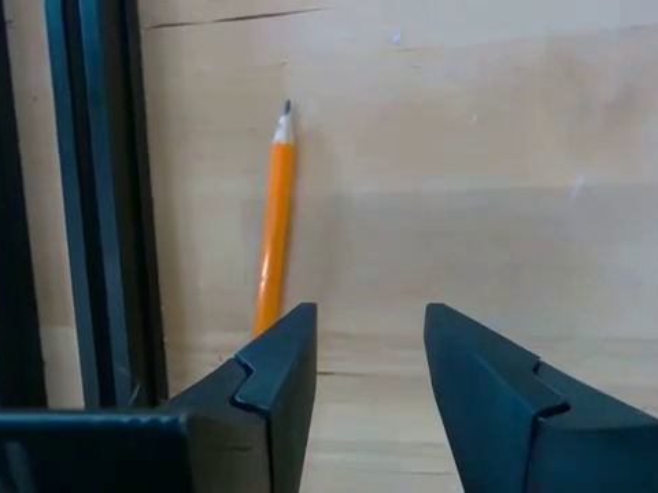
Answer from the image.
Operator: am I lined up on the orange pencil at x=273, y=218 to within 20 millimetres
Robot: no
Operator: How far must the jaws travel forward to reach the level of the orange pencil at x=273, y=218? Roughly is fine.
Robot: 51 millimetres
